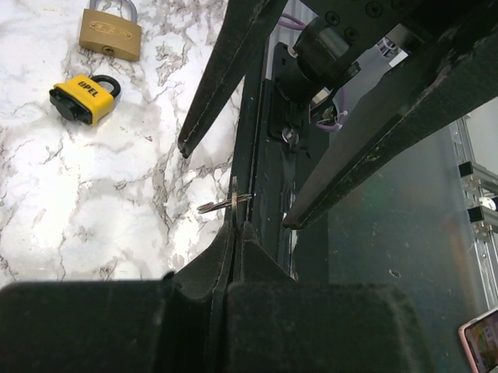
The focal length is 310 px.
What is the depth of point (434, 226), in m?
0.568
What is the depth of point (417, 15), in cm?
11.1
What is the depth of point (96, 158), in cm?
32.3
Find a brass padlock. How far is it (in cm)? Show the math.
Position in the image: (107, 34)
Edge pixels: (81, 27), (140, 30)
Span in pixels = sqrt((140 - 81)^2 + (30 - 27)^2) = 59 px
Real span ≈ 6.9 cm
Depth = focal length * real span / span in pixels = 310 * 6.9 / 59 = 36.3 cm
